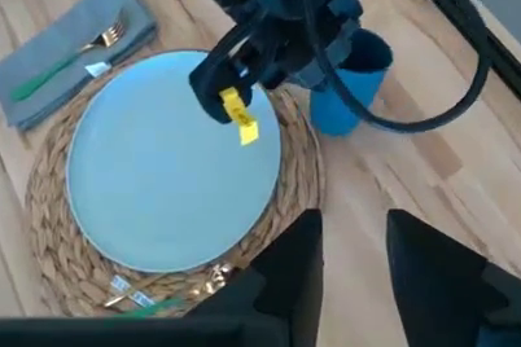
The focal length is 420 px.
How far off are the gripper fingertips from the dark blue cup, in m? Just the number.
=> 0.334
